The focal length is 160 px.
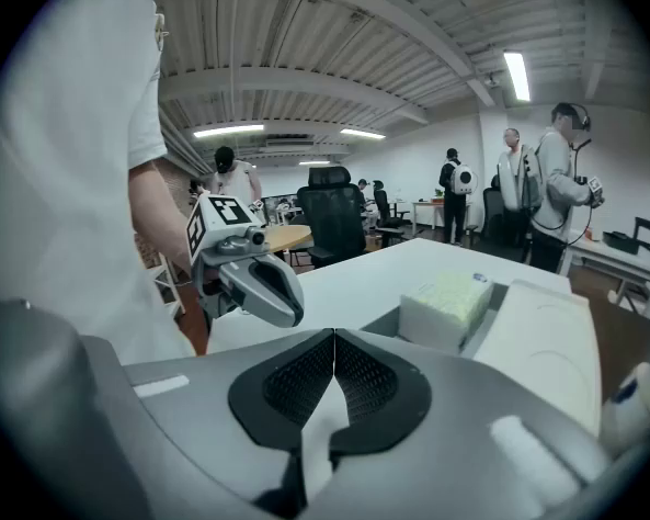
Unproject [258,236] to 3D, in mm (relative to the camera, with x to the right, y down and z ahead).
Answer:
(-87, -30, 205)

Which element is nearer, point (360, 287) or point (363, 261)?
point (360, 287)

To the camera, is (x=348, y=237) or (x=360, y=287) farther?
(x=348, y=237)

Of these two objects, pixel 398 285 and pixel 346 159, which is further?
pixel 346 159

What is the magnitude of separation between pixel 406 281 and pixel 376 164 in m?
4.955

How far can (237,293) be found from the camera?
0.500 ft

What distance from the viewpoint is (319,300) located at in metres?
0.369

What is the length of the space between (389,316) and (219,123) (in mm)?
4454

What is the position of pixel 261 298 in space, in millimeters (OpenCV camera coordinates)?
(-59, 36, 147)

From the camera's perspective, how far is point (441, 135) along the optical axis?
2.616 m

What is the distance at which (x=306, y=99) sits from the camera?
7.594 ft

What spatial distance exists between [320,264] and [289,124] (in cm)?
392.7

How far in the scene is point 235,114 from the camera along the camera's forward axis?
242.0 centimetres

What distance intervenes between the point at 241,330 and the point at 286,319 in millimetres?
213

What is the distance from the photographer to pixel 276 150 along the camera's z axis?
4.111 metres

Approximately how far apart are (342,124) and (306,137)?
1146 millimetres

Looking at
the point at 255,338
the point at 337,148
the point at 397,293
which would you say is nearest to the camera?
the point at 255,338

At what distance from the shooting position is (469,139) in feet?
7.103

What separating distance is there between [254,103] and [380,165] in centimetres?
351.3

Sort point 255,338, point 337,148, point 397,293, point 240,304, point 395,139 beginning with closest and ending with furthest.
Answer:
point 240,304, point 255,338, point 397,293, point 395,139, point 337,148

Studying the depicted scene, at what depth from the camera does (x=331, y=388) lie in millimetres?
192

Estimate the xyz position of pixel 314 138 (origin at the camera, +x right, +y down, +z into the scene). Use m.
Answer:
(-0.351, -3.517, 4.123)

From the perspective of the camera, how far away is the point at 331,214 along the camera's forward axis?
1.196 metres
